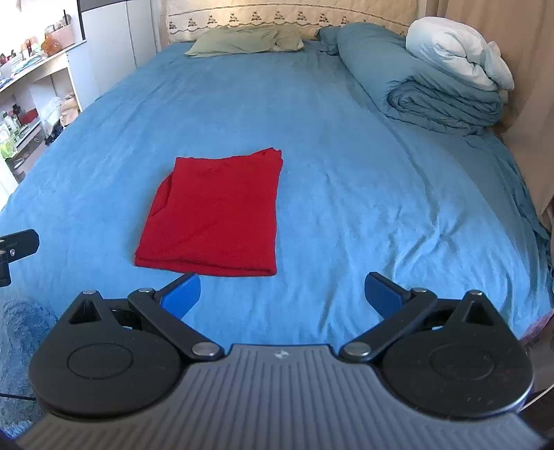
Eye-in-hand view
I want to know how far the cloth located at column 214, row 214 is from the camera.
(A) 47.0 cm
(B) 29.2 cm
A
Tell me the distance from the camera to the spot at pixel column 85, row 232.
(A) 60.4 cm
(B) 85.3 cm
(C) 120.5 cm
(D) 42.8 cm
D
Could you estimate how far the spot at pixel column 198, row 124 is from the camera?
(A) 72.9 cm
(B) 153.2 cm
A
Need the farther of the spot at pixel column 222, row 420 and the spot at pixel column 217, row 183 from the camera.
(A) the spot at pixel column 217, row 183
(B) the spot at pixel column 222, row 420
A
Now find how far the cloth located at column 214, row 214 is from the spot at pixel column 222, row 420.
(A) 45.0 cm
(B) 97.8 cm
(C) 462.0 cm
(D) 212.6 cm
A
What is the depth value of the spot at pixel column 372, row 258?
(A) 23.3 cm
(B) 42.5 cm
B
The spot at pixel column 197, row 159 — depth?
(A) 57.7 cm
(B) 33.5 cm
(C) 99.6 cm
(D) 171.8 cm
A
Distance from the spot at pixel column 465, row 193 to the spot at pixel column 85, row 232?
(A) 33.3 cm
(B) 55.3 cm
(C) 20.0 cm
(D) 92.0 cm
D
